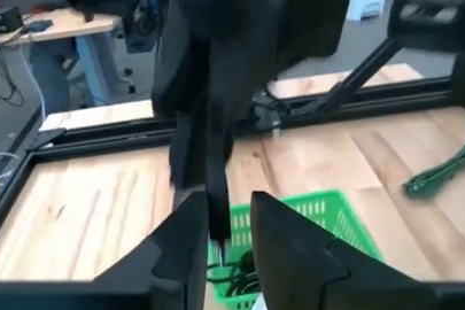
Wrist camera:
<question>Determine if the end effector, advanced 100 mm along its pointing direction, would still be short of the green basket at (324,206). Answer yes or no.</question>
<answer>Yes</answer>
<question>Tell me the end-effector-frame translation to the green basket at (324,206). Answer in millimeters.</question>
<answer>129 mm right, 148 mm down, 268 mm forward</answer>
